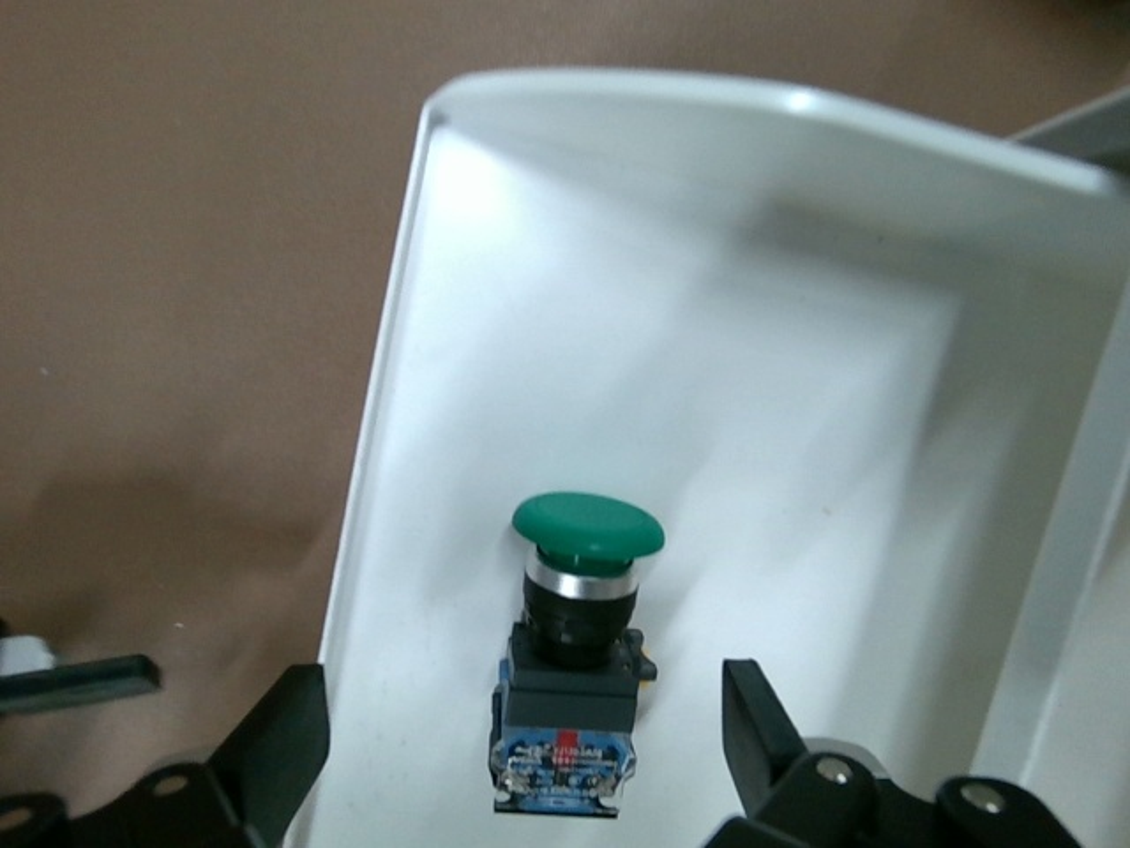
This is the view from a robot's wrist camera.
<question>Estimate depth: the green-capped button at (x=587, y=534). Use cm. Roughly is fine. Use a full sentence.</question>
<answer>The camera sees the green-capped button at (x=587, y=534) at a depth of 16 cm.</answer>
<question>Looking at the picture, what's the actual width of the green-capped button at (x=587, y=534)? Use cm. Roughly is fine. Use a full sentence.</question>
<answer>From the image, the width of the green-capped button at (x=587, y=534) is estimated at 4 cm.</answer>
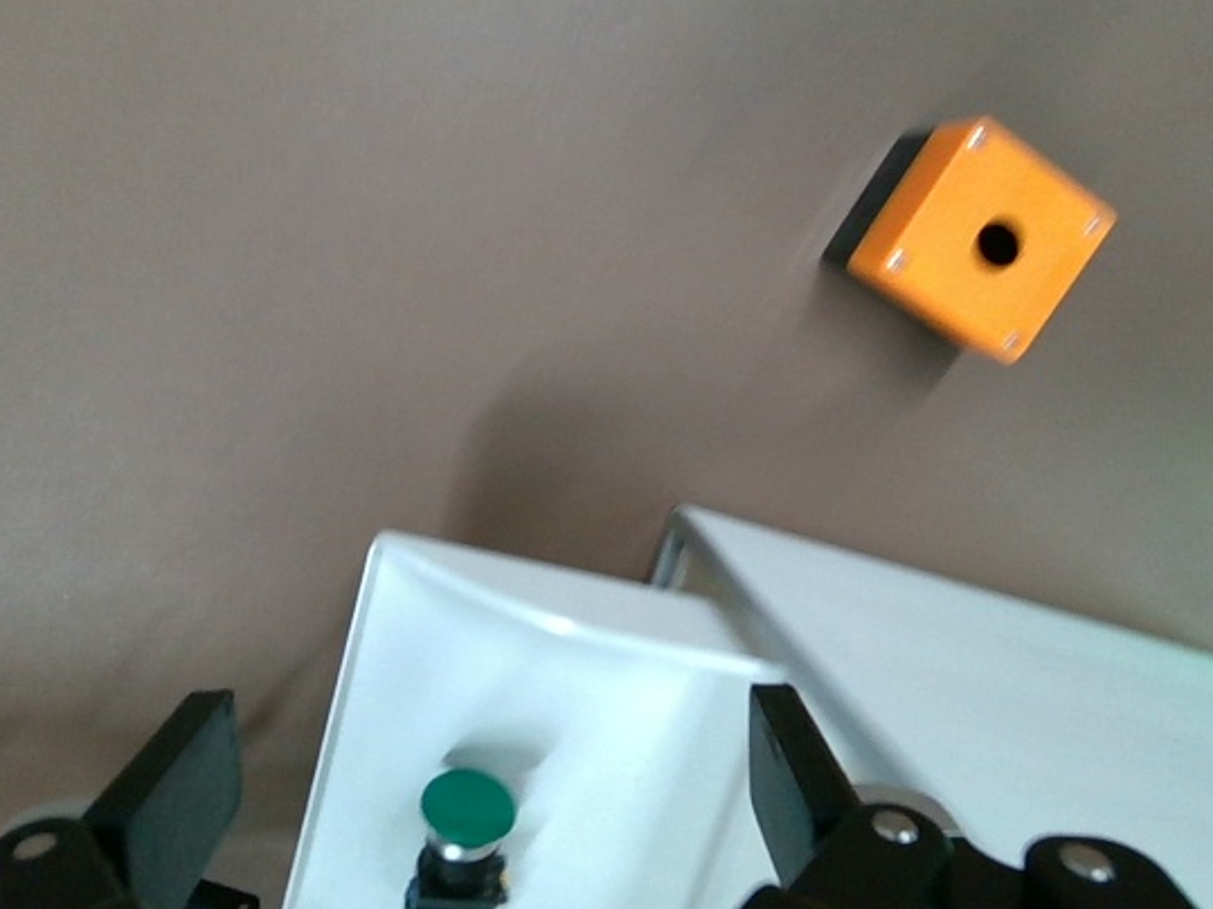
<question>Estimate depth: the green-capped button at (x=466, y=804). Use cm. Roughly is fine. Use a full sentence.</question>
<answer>The camera sees the green-capped button at (x=466, y=804) at a depth of 34 cm.</answer>
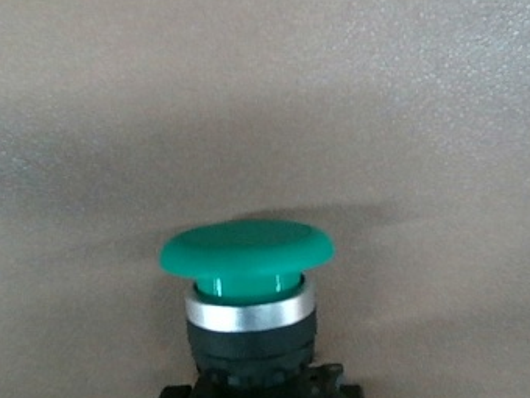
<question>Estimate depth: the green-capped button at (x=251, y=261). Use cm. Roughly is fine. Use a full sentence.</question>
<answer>The camera sees the green-capped button at (x=251, y=261) at a depth of 13 cm.</answer>
